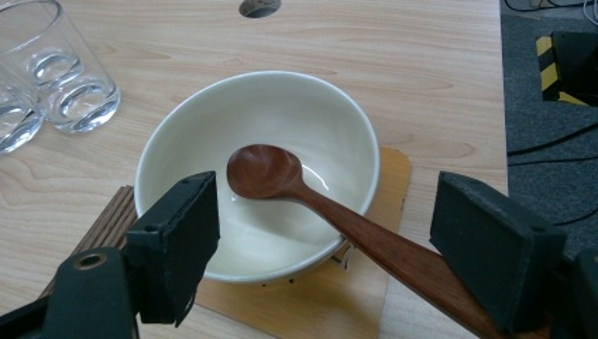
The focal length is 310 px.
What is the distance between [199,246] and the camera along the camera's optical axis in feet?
0.272

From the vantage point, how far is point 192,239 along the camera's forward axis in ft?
0.258

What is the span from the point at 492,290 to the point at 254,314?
13.6cm

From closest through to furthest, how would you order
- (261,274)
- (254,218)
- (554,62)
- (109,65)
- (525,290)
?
(525,290) < (261,274) < (254,218) < (109,65) < (554,62)

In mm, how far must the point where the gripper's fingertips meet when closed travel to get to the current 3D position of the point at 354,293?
92

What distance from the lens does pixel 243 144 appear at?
0.206m

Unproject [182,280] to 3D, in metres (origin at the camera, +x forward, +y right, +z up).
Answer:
(0.073, -0.028, -0.027)

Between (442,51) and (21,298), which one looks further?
(442,51)

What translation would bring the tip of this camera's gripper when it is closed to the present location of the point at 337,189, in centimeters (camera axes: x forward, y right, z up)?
(7.7, 1.6, -0.6)

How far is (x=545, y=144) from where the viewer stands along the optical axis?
2.928 feet

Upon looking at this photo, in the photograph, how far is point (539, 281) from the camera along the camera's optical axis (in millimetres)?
63

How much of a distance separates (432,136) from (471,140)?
2.7 centimetres

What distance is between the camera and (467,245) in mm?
78

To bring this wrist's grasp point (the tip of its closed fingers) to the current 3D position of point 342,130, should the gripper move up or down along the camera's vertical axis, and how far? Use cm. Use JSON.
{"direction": "up", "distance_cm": 2.9}

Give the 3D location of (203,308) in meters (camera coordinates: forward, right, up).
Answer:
(0.181, -0.056, -0.083)

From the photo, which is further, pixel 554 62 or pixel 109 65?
pixel 554 62

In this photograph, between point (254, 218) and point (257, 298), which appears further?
point (254, 218)

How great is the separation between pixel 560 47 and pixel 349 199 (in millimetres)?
1321

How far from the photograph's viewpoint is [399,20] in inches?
12.08

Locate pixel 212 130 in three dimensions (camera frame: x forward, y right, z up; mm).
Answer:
(192, -54, 24)

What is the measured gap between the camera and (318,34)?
310 millimetres

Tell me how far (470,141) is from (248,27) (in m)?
0.248

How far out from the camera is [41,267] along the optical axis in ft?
0.681

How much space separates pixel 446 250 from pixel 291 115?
13.2cm

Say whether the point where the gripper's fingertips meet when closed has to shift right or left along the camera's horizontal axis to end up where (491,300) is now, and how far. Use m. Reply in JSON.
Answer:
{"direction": "right", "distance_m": 0.036}

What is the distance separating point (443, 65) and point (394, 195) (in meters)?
0.140

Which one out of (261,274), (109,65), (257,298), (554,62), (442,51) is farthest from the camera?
(554,62)
